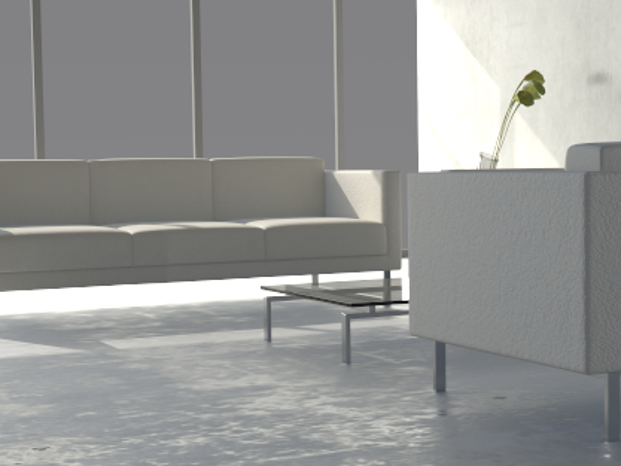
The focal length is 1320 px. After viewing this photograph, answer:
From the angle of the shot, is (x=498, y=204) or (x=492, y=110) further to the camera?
(x=492, y=110)

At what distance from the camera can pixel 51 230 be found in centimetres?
519

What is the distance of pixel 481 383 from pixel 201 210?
8.56ft

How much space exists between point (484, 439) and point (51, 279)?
8.71 ft

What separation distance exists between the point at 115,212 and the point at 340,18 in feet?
10.0

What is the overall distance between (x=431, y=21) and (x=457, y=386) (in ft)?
13.4

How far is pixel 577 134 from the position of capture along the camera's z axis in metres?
6.17

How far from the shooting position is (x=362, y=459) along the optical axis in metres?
2.75

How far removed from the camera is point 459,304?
3288mm

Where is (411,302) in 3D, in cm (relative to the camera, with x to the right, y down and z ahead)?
(27, 19, 351)

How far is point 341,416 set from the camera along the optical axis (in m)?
3.24

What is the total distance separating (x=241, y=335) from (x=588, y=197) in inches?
88.3

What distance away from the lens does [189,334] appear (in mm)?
4900

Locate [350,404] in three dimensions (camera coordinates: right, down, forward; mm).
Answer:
(104, 441, 3394)

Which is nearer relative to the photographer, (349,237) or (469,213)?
(469,213)

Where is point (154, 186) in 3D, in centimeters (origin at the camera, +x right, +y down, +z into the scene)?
(-69, -20, 593)

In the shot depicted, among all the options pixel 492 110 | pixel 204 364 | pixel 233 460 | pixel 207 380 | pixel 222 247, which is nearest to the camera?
pixel 233 460

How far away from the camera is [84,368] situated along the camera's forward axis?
13.5ft

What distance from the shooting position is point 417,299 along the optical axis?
3.48m

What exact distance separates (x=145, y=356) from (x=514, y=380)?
128 centimetres

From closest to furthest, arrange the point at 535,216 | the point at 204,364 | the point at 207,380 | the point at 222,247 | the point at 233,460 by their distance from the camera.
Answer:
the point at 233,460 → the point at 535,216 → the point at 207,380 → the point at 204,364 → the point at 222,247

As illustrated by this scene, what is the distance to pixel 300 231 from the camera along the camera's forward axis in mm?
5578
